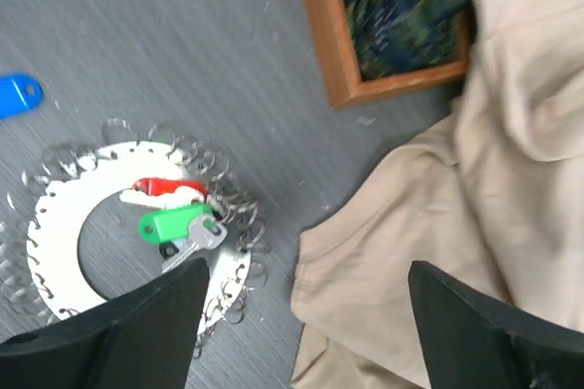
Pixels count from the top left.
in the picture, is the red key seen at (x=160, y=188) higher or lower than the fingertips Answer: higher
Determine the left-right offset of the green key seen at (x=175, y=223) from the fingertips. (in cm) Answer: 9.0 centimetres to the left
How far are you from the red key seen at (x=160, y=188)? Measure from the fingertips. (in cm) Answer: approximately 15.6 centimetres
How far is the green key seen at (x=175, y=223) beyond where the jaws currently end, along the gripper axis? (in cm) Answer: approximately 8.5 centimetres
